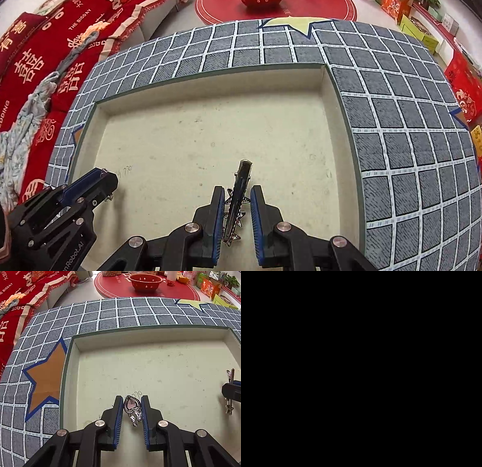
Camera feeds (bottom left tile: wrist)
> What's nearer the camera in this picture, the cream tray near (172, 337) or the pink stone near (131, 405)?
The pink stone.
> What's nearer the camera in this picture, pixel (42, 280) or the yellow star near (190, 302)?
The yellow star near (190, 302).
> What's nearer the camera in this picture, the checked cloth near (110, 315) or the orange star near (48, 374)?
The orange star.
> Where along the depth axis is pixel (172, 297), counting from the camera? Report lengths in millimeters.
~524 mm.
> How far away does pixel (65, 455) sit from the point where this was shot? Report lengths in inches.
~2.0 in.
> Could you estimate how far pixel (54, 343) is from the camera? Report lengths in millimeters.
~218 mm.
